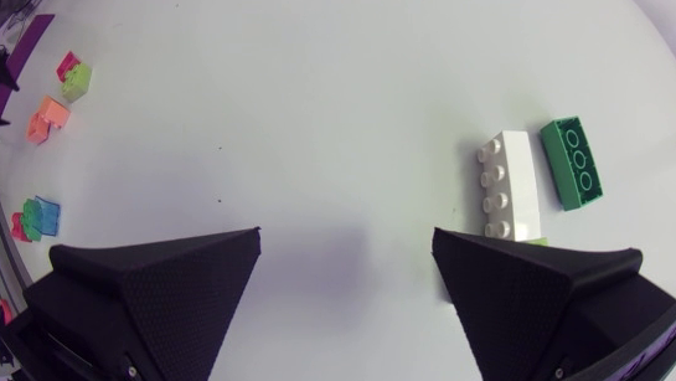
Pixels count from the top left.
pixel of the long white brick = (509, 186)
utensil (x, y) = Utensil not found.
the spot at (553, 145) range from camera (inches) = 6.0
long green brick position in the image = (574, 161)
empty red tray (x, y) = Not in this picture.
